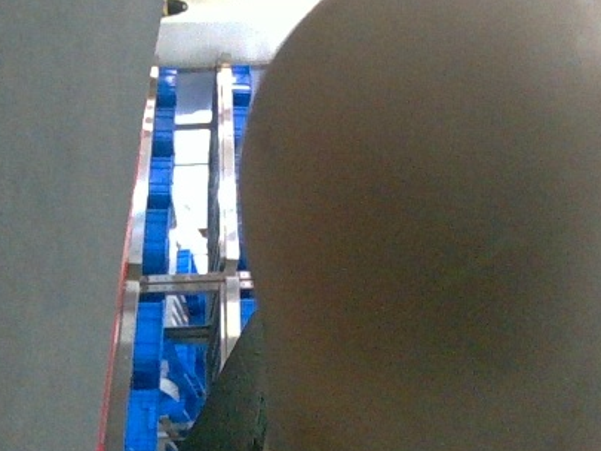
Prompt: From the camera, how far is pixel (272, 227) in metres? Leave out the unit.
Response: 0.06

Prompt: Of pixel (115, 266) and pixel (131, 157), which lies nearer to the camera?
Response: pixel (115, 266)

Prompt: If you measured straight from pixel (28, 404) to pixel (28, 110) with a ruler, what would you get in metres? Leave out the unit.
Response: 0.24

